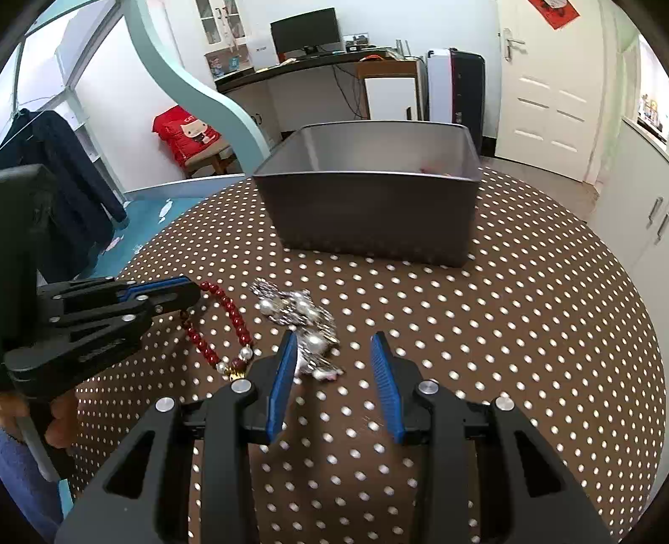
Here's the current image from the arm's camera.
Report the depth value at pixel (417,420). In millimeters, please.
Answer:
64 millimeters
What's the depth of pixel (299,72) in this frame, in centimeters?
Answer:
168.4 centimeters
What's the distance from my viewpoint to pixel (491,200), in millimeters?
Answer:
207 millimeters
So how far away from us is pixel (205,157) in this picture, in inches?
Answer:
53.8 inches
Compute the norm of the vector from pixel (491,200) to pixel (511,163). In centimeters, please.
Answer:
190.5 centimeters
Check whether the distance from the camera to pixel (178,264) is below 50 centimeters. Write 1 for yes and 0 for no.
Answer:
1
